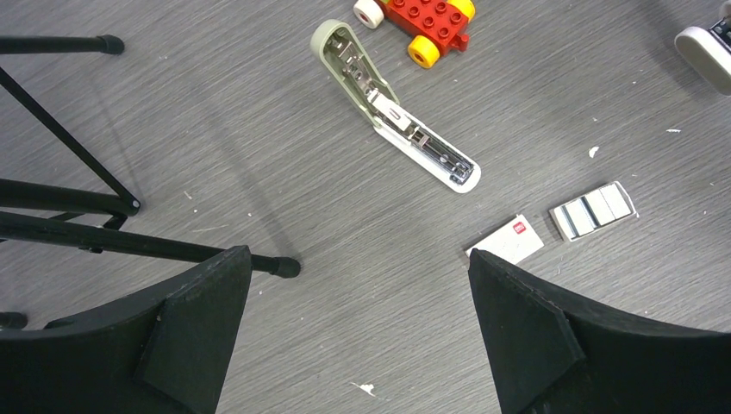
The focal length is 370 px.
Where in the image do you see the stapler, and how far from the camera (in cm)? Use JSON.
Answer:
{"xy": [396, 121], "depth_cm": 30.0}

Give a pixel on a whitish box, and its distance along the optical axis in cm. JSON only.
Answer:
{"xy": [509, 242], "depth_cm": 30.0}

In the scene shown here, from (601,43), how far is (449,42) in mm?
134

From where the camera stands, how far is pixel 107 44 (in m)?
0.36

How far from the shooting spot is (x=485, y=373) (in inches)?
12.23

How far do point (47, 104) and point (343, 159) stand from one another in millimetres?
328

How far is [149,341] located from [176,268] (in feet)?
1.02

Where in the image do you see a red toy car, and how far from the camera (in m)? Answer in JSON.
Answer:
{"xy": [424, 19], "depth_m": 0.311}

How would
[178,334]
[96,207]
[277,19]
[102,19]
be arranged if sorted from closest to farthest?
[178,334] → [96,207] → [277,19] → [102,19]

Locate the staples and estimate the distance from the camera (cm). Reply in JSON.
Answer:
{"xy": [594, 210], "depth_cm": 29.7}

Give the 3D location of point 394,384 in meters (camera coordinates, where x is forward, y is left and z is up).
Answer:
(0.320, -0.025, -0.152)

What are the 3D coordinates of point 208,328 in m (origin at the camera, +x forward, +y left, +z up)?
(0.108, 0.046, -0.035)

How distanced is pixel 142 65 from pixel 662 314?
529 mm

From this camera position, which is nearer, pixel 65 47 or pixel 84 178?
pixel 65 47

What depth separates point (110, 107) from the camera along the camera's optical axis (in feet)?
1.25

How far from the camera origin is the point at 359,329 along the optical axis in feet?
1.08

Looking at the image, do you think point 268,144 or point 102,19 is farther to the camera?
point 102,19

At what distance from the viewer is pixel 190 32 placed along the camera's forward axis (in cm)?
37.5

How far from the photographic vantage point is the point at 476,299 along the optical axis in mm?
139

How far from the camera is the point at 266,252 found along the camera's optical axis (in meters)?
0.34

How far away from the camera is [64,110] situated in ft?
1.27
